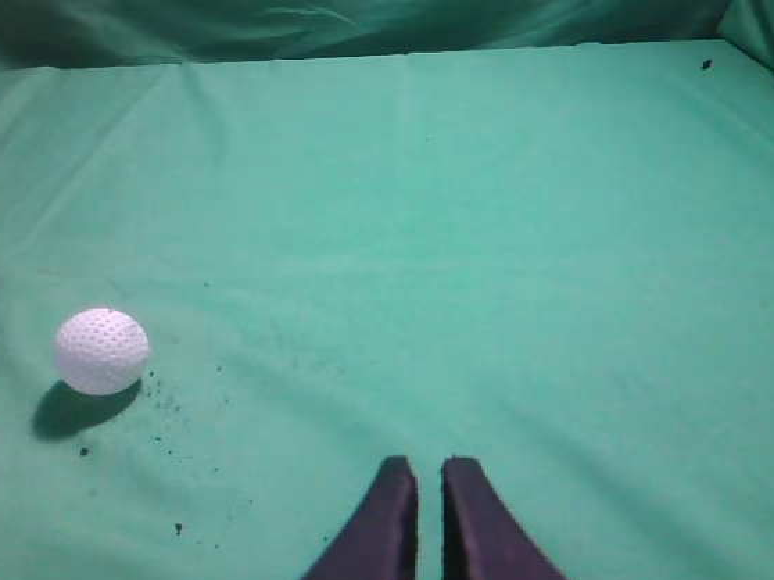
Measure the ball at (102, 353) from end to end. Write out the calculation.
Physical span: about 3.9 cm
Opposite edges: (97, 309), (107, 396)
Apparent span = sqrt((107 - 97)^2 + (396 - 309)^2) = 88 px
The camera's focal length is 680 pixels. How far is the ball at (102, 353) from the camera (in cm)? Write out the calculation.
Distance = focal length * physical span / apparent span = 680 * 3.9 / 88 = 30.1 cm
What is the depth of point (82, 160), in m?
0.507
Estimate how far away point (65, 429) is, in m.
0.300
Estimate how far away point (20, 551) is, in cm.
25.4
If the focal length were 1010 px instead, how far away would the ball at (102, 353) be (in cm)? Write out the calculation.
Distance = focal length * physical span / apparent span = 1010 * 3.9 / 88 = 44.8 cm
